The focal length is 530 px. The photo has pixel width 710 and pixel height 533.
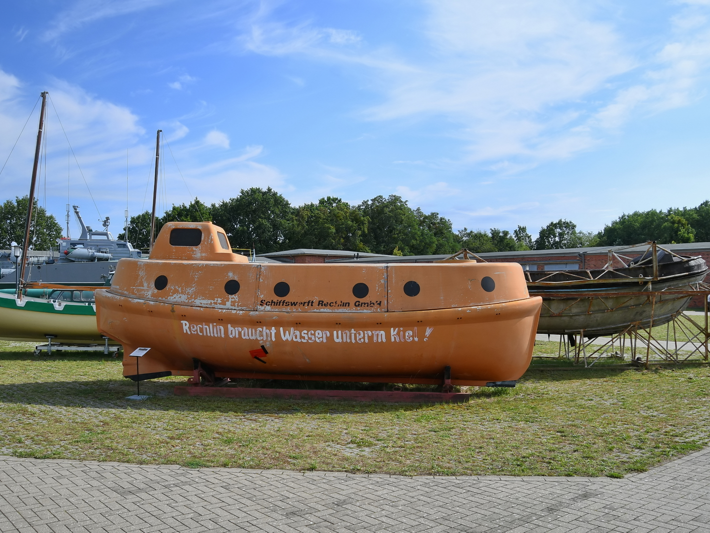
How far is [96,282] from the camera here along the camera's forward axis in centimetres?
2520

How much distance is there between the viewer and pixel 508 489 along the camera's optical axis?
4.86 metres

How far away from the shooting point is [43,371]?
38.8 ft

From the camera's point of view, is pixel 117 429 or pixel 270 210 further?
pixel 270 210

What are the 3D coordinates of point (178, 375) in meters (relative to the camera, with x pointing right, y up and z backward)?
(-3.36, -2.07, -9.95)

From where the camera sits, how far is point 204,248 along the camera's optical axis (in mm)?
10084

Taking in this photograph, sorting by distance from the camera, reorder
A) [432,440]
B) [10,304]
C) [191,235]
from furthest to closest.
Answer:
[10,304] > [191,235] > [432,440]

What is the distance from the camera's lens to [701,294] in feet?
42.2

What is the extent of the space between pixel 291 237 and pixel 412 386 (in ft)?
161

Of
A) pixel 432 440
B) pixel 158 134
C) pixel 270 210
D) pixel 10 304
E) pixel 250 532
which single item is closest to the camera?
pixel 250 532

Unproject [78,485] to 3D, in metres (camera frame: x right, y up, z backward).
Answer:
(-2.52, -1.99, -4.75)

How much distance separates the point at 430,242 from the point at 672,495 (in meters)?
58.1

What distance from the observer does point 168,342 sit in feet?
30.4

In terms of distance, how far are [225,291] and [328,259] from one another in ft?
121

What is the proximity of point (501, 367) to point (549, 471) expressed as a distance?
3.66 meters

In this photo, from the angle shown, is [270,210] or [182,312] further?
[270,210]

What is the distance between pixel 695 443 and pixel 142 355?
8410 mm

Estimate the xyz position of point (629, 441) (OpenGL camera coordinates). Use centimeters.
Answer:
(327, -209, -643)

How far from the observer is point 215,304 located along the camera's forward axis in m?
8.96

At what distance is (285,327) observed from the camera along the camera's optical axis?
869 centimetres

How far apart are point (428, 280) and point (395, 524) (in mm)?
5034

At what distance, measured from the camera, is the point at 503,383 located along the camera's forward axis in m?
9.24

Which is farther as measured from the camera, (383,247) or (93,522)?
(383,247)
